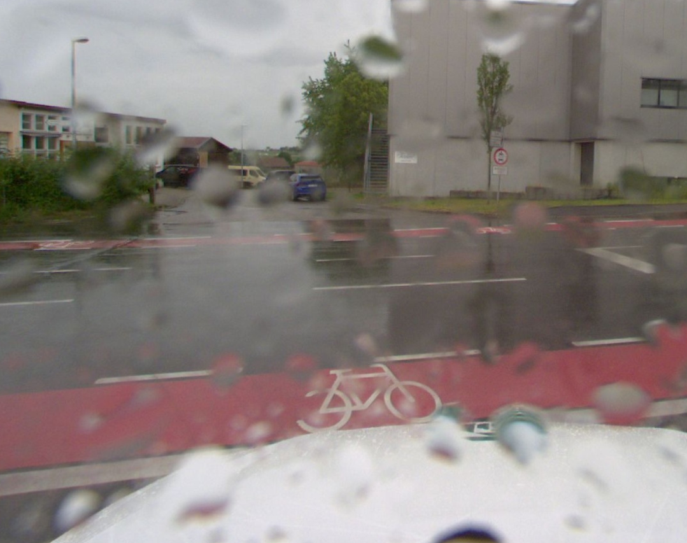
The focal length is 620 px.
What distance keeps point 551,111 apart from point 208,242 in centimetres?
2334

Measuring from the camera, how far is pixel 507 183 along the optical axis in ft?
108

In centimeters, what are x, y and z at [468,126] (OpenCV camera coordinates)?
(685, -770, 3230)

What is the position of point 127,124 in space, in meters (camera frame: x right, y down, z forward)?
(-15.22, -10.89, 49.00)

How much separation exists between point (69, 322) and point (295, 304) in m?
2.30

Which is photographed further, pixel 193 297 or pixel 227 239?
pixel 227 239

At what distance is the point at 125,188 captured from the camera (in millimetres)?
26256

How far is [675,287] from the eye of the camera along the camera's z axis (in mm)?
7794

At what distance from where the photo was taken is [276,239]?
1541cm

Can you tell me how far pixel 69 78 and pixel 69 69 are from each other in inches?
13.5

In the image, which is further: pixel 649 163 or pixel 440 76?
pixel 440 76

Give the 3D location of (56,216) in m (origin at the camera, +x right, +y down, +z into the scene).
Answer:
(-9.12, -1.96, 23.06)

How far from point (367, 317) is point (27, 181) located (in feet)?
62.2

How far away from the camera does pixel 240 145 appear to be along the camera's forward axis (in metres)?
60.5

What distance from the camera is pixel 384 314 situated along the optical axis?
7.14 meters

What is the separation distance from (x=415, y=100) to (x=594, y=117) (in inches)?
383

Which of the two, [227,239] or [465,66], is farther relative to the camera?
[465,66]

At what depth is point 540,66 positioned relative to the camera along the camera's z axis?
103 feet

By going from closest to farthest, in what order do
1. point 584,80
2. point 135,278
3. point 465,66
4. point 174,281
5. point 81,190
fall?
point 174,281 → point 81,190 → point 135,278 → point 584,80 → point 465,66

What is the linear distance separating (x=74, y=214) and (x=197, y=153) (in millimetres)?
36803

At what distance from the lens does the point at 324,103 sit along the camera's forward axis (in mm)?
76267

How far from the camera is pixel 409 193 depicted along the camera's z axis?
1318 inches

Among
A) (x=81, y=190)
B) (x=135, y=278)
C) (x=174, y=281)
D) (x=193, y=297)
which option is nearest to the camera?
(x=193, y=297)
